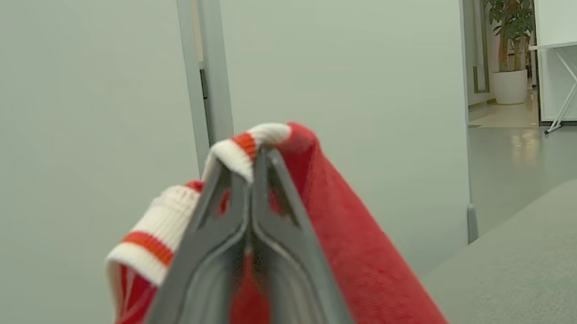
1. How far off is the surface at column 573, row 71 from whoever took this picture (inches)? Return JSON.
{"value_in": 137.0}
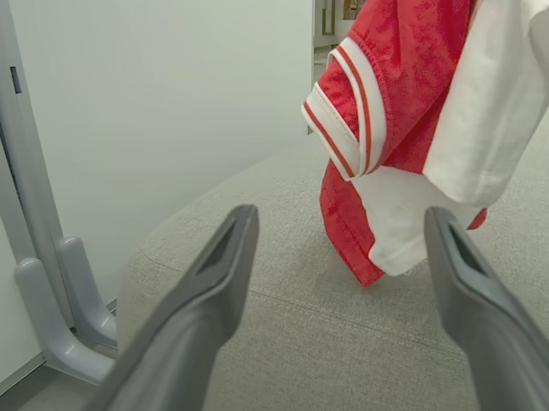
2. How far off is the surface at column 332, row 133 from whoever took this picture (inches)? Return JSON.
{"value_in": 10.2}
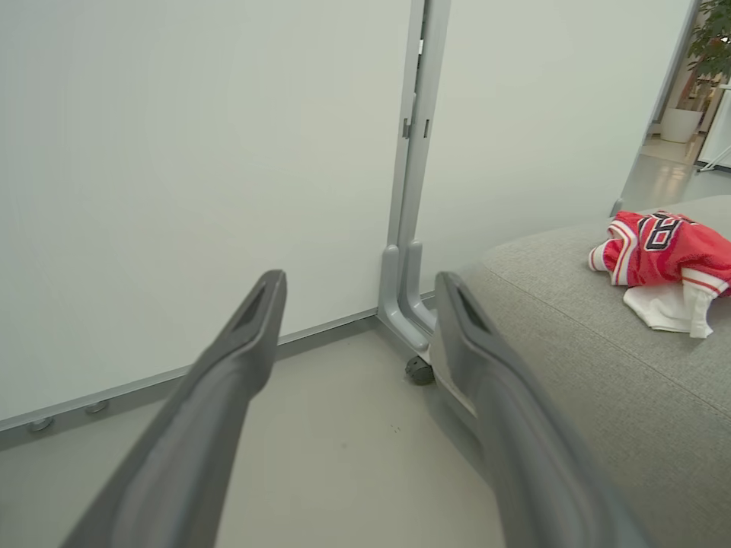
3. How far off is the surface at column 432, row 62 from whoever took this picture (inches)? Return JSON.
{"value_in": 25.4}
